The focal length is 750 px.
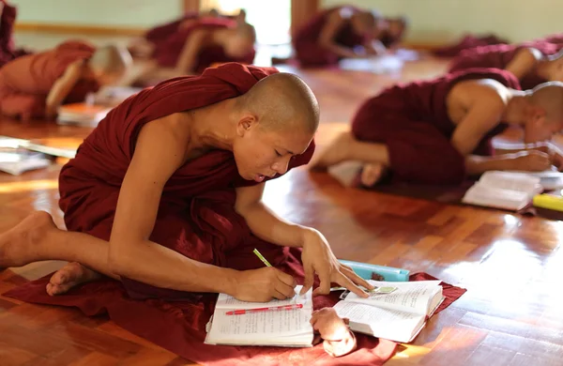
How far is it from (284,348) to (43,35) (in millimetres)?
7759

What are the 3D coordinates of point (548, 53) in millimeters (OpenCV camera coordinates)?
(1459, -705, 4102)

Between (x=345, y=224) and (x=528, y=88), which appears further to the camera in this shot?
(x=528, y=88)

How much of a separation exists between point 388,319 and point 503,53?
2.78 meters

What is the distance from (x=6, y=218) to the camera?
8.18 feet

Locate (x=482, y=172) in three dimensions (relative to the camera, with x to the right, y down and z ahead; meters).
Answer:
(0.84, -0.04, 3.13)

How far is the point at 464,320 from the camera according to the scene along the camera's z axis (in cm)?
180

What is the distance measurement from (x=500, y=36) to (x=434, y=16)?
912 millimetres

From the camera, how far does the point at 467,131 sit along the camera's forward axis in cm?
301

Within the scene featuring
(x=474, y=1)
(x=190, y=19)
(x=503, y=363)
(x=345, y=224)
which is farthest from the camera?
(x=474, y=1)

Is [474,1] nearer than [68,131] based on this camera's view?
No

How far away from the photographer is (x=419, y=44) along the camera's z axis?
352 inches

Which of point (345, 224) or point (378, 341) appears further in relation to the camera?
point (345, 224)

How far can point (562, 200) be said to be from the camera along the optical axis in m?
2.73

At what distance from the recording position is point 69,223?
2.04 meters

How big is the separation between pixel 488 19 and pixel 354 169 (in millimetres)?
5660

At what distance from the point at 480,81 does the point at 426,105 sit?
9.7 inches

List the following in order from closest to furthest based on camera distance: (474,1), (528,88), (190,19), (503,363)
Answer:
(503,363), (528,88), (190,19), (474,1)

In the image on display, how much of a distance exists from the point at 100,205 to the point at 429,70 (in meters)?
5.29

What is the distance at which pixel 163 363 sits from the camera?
158cm

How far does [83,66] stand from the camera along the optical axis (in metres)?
4.16

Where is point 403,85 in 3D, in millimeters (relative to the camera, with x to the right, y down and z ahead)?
(532, -425, 3285)

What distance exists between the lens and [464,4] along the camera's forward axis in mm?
8469
